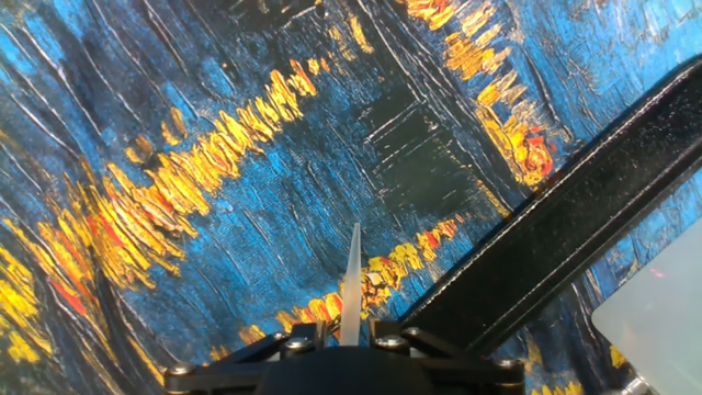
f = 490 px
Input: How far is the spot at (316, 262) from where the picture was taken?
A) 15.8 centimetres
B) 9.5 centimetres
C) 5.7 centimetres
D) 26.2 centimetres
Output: D
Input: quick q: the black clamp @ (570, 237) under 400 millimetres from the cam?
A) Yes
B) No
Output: A
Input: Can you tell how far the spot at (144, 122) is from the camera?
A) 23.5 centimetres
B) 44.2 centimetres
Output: A
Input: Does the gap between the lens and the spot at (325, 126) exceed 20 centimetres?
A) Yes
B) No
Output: A
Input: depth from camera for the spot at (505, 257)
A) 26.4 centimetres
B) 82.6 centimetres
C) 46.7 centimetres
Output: A
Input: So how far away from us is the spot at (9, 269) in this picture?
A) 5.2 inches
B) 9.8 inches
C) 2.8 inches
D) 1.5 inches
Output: B
